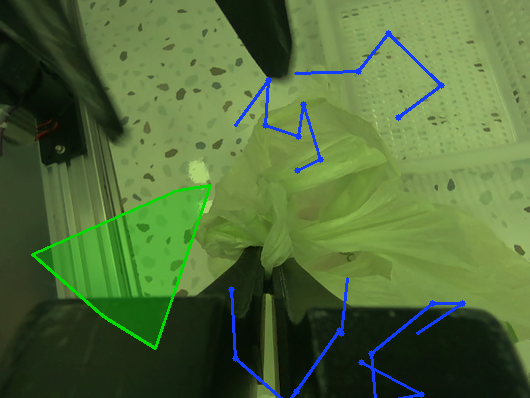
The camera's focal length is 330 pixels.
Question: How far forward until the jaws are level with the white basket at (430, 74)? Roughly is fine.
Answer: Approx. 13 inches

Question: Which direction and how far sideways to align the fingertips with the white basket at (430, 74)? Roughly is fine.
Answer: Right by 9 inches

